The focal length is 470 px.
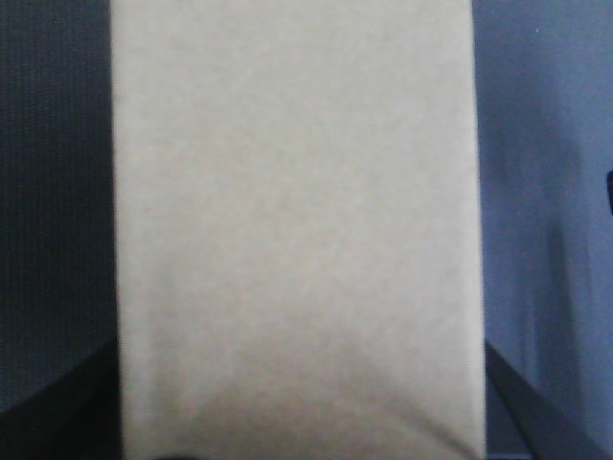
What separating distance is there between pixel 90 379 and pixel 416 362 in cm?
5.4

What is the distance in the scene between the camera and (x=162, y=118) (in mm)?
76

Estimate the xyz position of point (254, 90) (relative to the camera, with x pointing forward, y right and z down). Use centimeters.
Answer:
(7.7, -0.6, -2.0)

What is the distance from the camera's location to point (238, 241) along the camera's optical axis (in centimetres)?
7.6

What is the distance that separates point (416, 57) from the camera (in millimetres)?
76

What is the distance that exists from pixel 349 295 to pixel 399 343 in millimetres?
11

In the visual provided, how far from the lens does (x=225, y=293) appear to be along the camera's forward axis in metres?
0.075

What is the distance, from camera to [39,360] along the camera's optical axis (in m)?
0.162

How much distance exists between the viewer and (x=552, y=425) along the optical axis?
7.2cm

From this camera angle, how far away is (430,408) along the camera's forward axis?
0.075 m

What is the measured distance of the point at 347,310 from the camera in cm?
7.6

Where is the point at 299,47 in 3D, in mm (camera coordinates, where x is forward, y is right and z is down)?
(77, 1, -26)

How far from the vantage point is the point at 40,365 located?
162 mm

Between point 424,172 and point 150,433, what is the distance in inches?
2.30

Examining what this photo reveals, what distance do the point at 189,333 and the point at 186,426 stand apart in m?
0.014

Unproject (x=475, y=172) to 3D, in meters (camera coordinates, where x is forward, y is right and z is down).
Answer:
(0.077, 0.030, -0.006)

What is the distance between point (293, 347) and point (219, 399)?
0.045 feet

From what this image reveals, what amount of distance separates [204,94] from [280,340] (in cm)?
4.1
